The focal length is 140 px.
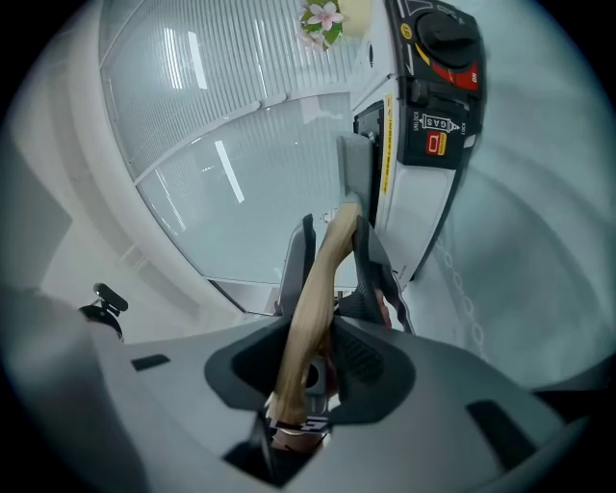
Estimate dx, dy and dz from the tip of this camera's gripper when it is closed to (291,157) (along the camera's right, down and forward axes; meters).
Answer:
(-0.068, -0.404, 0.409)

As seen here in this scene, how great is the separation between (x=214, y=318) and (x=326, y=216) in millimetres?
2754

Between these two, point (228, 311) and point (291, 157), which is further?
point (228, 311)

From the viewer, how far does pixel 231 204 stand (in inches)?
27.75

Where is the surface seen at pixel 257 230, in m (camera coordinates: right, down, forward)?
(-0.303, -0.093, 0.803)

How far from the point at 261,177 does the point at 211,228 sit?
1.794ft

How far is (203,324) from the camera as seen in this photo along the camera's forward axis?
6.988 ft

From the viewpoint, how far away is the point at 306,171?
55.0cm

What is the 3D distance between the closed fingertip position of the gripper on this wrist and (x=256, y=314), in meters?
2.25

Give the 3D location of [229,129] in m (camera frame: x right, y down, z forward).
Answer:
(-0.326, -0.475, 0.448)

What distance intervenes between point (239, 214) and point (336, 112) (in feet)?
2.17

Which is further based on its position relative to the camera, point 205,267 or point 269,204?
point 205,267

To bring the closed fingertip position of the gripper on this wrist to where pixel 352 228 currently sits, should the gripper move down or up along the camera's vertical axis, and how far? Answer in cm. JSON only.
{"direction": "up", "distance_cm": 6.8}

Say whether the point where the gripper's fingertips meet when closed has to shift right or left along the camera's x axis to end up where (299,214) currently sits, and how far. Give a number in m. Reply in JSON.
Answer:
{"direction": "left", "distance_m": 0.043}

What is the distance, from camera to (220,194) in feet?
2.19

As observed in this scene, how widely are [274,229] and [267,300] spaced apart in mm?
1918

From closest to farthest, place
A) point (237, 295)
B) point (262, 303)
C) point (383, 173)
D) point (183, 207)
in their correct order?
point (383, 173) → point (183, 207) → point (237, 295) → point (262, 303)

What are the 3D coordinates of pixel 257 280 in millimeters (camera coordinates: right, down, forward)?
(-457, 294, 1202)

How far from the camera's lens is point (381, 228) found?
137mm

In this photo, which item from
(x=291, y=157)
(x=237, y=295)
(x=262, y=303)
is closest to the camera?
(x=291, y=157)

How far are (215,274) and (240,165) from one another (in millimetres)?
1181

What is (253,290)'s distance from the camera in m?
2.24

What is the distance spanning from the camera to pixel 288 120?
421 millimetres

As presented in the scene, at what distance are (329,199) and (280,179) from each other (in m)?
0.23

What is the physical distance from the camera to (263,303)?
2.24 meters

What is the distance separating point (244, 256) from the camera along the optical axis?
993mm

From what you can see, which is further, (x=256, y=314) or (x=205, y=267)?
(x=256, y=314)
